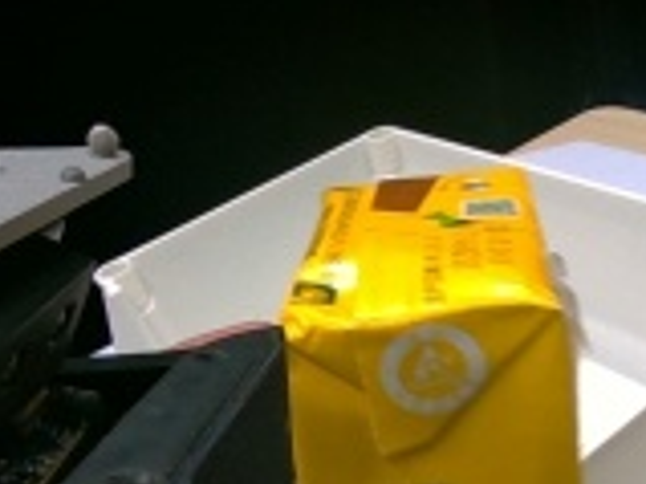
depth check: point (123, 160) beyond point (388, 246)?
Yes
For the log: distance between point (619, 119) and point (619, 205)? I need it in inches.
12.8 inches
Which of point (619, 205) and point (619, 119) is at the front, depth-wise?
Point (619, 205)
